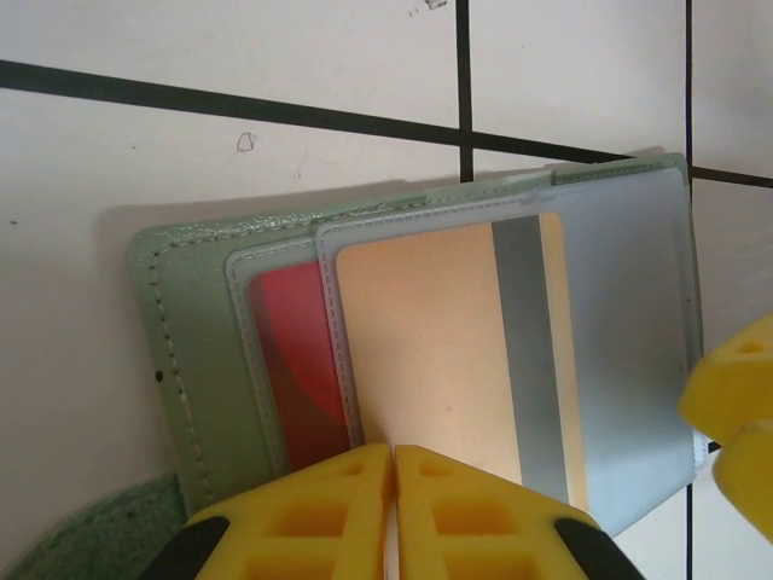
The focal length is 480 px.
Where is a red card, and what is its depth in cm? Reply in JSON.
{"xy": [296, 351], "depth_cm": 8.5}
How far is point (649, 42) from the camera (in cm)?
14.8
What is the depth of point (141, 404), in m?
0.078
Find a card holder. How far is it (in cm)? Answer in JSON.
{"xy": [193, 326], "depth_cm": 7.8}
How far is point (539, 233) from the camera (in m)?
0.110
